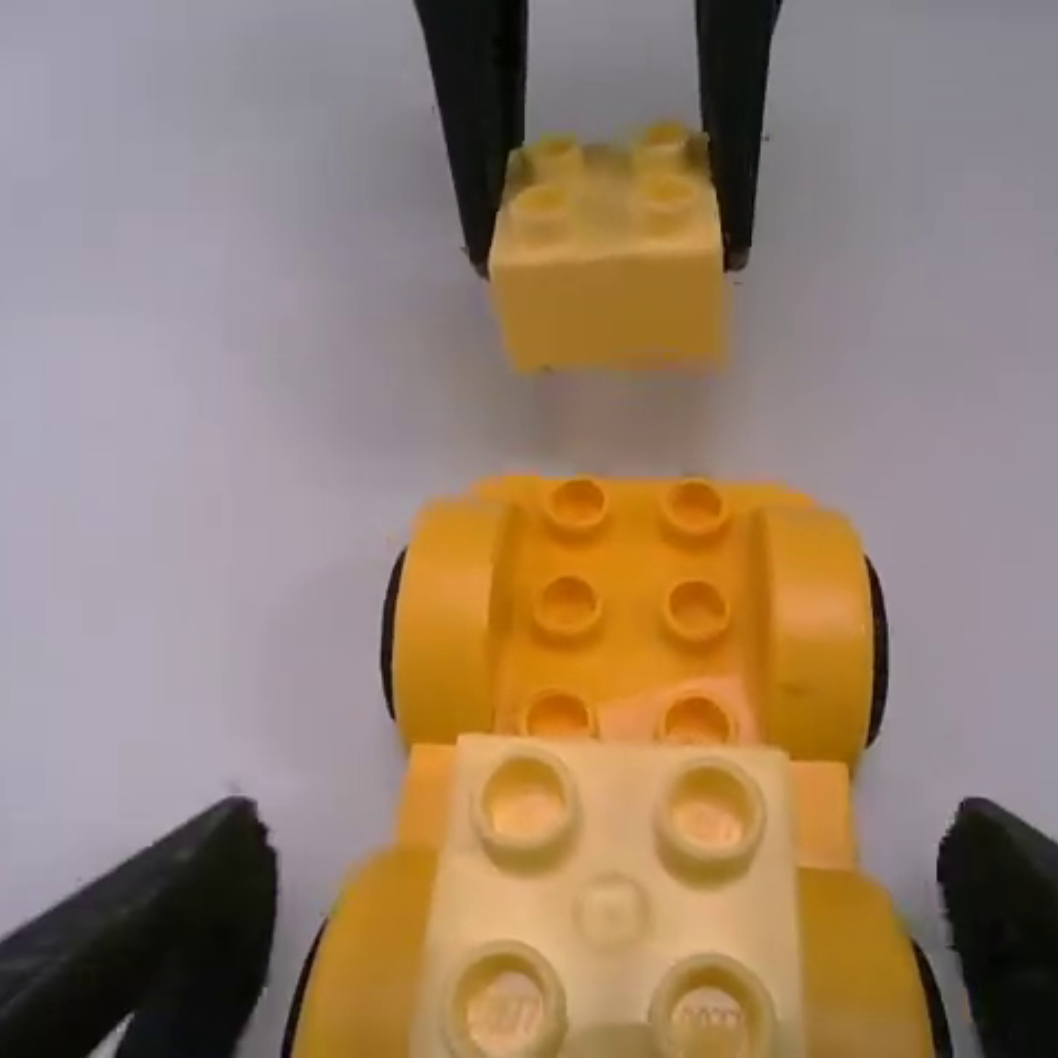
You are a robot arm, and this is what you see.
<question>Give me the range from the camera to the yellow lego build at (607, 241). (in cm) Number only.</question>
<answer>11.8</answer>
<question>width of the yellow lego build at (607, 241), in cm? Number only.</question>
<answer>3.2</answer>
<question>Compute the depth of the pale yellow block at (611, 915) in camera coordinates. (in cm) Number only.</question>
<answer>7.2</answer>
